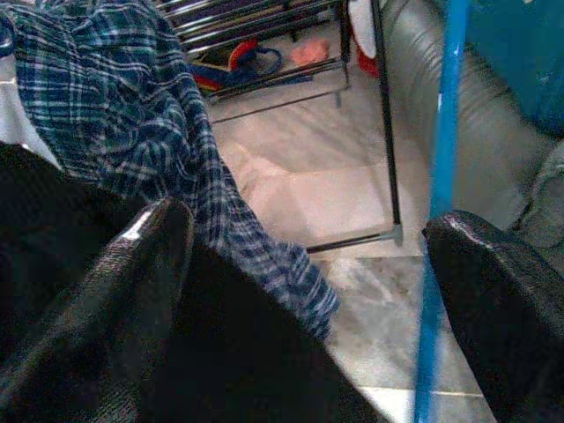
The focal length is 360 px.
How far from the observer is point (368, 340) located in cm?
78.2

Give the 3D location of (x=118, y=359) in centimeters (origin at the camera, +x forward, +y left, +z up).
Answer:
(6.1, 2.9, -2.7)

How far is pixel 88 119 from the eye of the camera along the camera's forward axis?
0.670ft

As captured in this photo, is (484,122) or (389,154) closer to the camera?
(484,122)

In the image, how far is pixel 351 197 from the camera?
0.981m

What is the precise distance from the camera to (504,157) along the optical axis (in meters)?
0.468

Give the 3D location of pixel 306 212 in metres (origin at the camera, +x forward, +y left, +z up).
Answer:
(0.985, -0.066, -0.018)

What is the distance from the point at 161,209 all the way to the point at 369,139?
1.068 metres

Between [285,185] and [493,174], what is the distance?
63.9 cm

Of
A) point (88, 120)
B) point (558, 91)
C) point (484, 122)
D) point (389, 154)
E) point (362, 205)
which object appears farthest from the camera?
point (362, 205)

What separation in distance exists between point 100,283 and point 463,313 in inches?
3.03

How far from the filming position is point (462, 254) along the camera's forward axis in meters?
0.081

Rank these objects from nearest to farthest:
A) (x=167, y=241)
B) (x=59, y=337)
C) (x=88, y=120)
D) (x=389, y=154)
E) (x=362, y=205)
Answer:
1. (x=59, y=337)
2. (x=167, y=241)
3. (x=88, y=120)
4. (x=389, y=154)
5. (x=362, y=205)

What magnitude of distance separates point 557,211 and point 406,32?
459mm

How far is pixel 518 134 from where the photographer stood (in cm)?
45.8

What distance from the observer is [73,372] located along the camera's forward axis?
54 millimetres

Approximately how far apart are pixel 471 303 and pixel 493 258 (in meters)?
0.013

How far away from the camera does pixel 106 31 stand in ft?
0.736

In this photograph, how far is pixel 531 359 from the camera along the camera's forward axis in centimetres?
6.1

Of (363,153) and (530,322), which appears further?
(363,153)

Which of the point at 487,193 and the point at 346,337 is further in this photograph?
the point at 346,337

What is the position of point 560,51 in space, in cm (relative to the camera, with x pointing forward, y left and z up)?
(37.2, -29.4, 16.4)

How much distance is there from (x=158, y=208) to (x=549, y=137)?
0.505 metres
